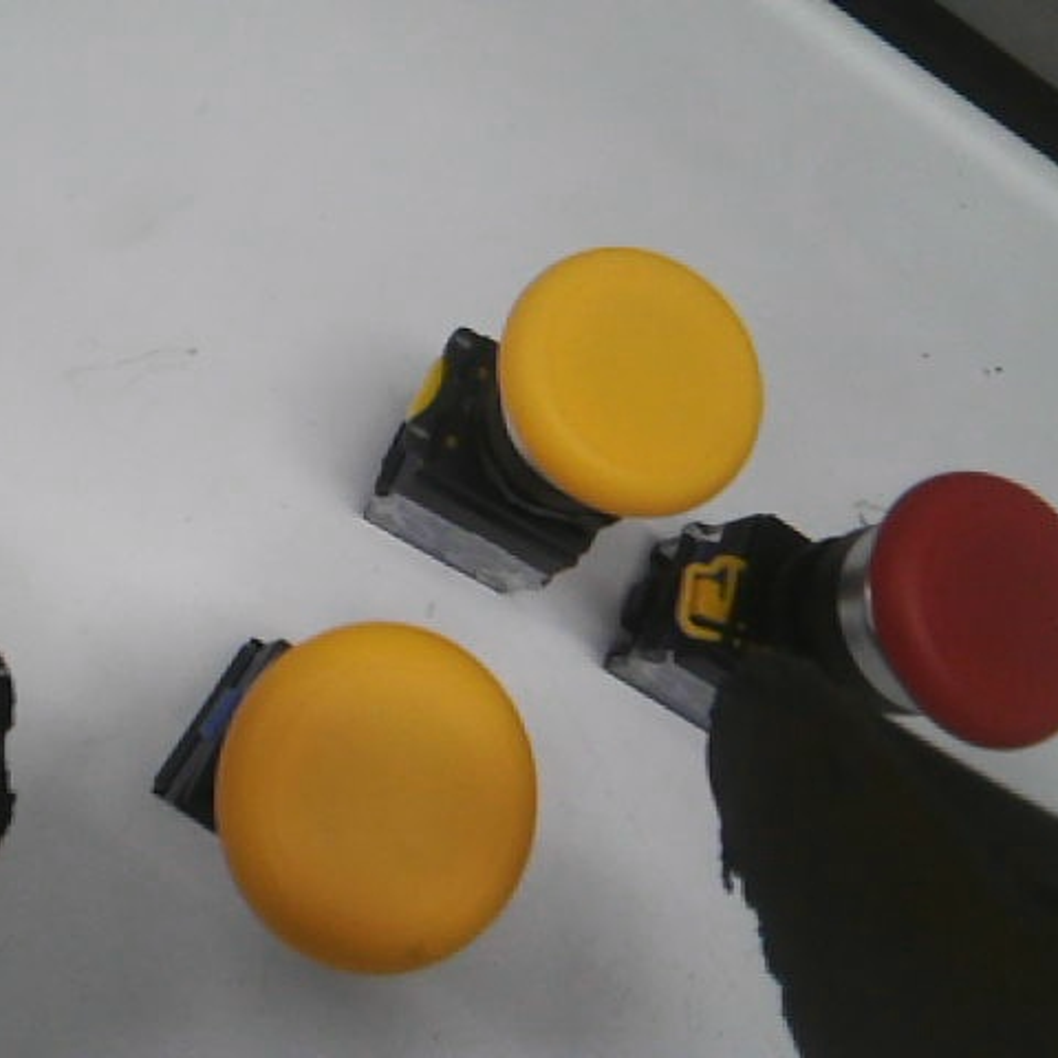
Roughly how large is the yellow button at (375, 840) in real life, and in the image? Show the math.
Real size ≈ 3.8 cm
Edge pixels: (375, 624), (375, 970)
Size in pixels = 970 - 624 = 346 px
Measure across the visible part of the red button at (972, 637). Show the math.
Real size ≈ 3.8 cm
Edge pixels: (972, 472), (972, 741)
Size in pixels = 741 - 472 = 269 px
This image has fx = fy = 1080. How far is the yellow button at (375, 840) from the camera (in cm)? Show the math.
Depth = focal length × real size / size in pixels = 1080 × 3.8 / 346 = 11.9 cm
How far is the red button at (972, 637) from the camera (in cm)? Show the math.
Depth = focal length × real size / size in pixels = 1080 × 3.8 / 269 = 15.3 cm
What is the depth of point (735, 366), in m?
0.151
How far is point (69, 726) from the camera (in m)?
0.188
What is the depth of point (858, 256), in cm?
25.6
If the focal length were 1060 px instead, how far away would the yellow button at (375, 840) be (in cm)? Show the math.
Depth = focal length × real size / size in pixels = 1060 × 3.8 / 346 = 11.6 cm
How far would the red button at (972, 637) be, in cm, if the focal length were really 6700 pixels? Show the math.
Depth = focal length × real size / size in pixels = 6700 × 3.8 / 269 = 94.6 cm
